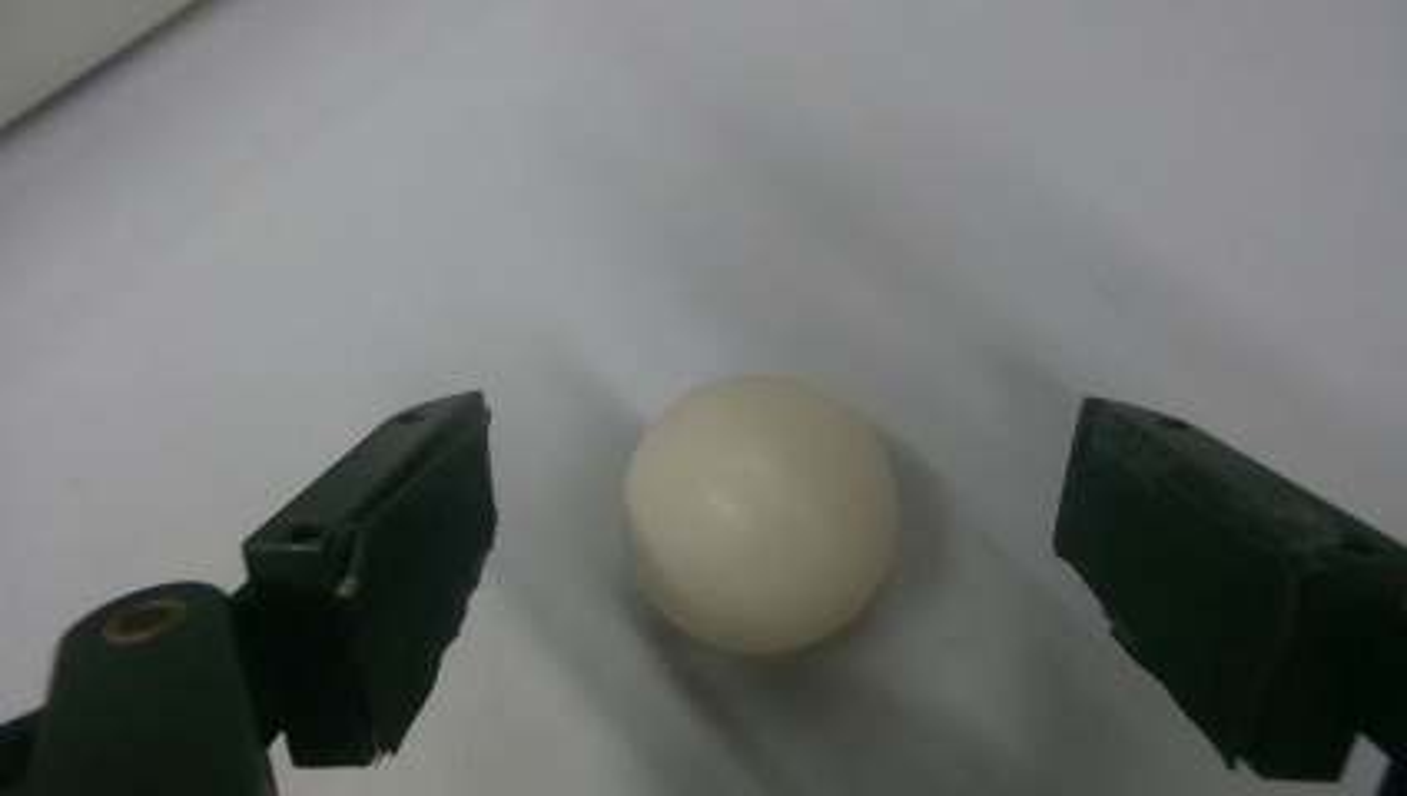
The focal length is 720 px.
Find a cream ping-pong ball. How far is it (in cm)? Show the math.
Pixel: (758, 479)
Opposite edges: (744, 378), (779, 651)
Size in the image = √((779 − 744)² + (651 − 378)²) = 275 px
True size ≈ 3.7 cm
Distance from the camera = focal length × true size ÷ size in the image = 720 × 3.7 ÷ 275 = 9.7 cm
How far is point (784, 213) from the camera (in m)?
0.15
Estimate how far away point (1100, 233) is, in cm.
13.8
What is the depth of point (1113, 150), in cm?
14.4
